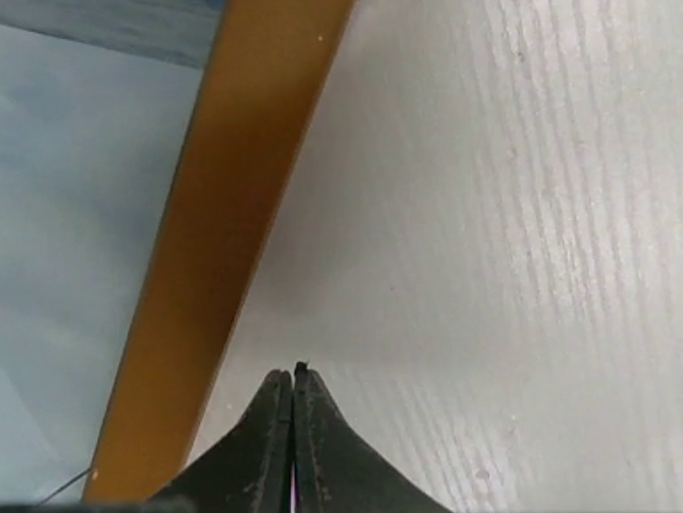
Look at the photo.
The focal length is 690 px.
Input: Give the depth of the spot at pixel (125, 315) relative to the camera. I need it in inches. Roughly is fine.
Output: Around 7 inches.
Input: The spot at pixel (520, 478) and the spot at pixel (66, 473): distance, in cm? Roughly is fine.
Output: Just about 13 centimetres.
